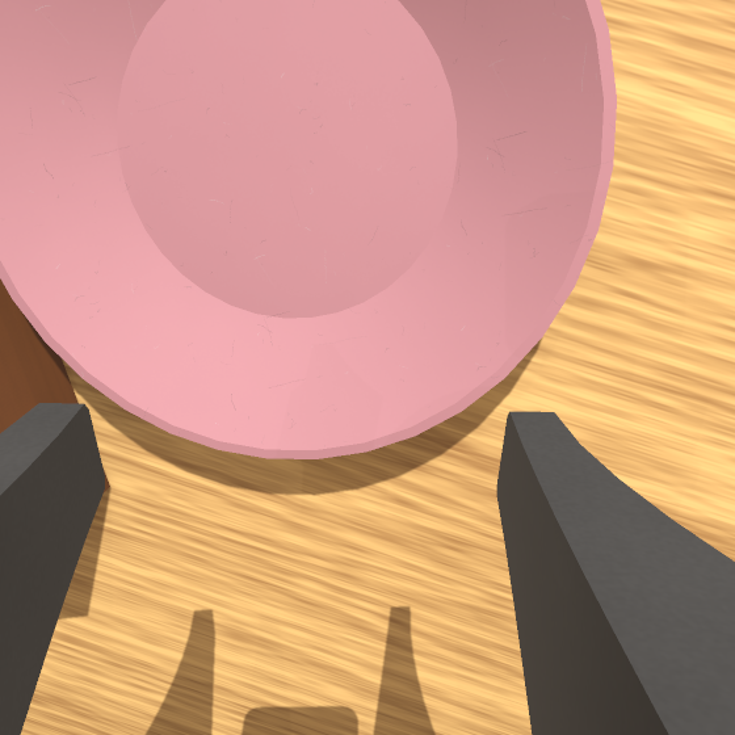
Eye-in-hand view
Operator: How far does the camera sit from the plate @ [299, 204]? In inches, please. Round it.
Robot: About 8 inches.
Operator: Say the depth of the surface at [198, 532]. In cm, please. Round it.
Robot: About 25 centimetres.
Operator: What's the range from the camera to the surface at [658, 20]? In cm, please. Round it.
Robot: About 18 centimetres.
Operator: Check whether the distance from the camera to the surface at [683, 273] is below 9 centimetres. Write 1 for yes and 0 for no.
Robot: 0
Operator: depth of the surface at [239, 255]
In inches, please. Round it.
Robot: About 8 inches.
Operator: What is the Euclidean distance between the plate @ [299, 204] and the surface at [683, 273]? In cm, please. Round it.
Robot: About 11 centimetres.
